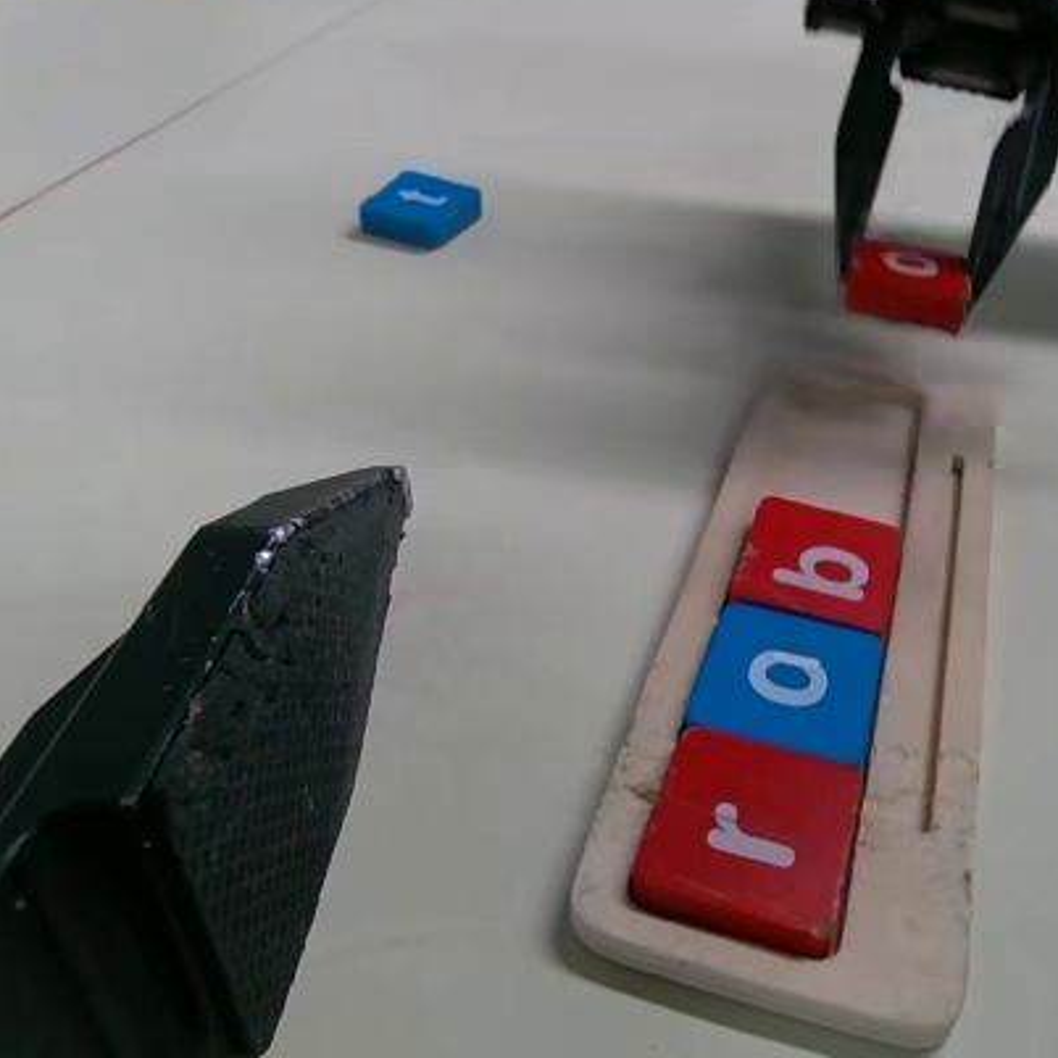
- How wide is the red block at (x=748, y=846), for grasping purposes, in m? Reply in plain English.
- The breadth of the red block at (x=748, y=846) is about 0.031 m.
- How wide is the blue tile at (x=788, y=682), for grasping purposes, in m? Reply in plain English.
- The breadth of the blue tile at (x=788, y=682) is about 0.031 m.
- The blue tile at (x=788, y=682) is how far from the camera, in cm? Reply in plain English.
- Looking through the camera, the blue tile at (x=788, y=682) is about 18.8 cm away.
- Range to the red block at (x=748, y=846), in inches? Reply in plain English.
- The estimated depth of the red block at (x=748, y=846) from the camera is 6.3 in.
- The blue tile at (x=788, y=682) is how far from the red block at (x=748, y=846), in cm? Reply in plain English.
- In the real scene, the red block at (x=748, y=846) and the blue tile at (x=788, y=682) are separated by 3.4 cm, point to point.
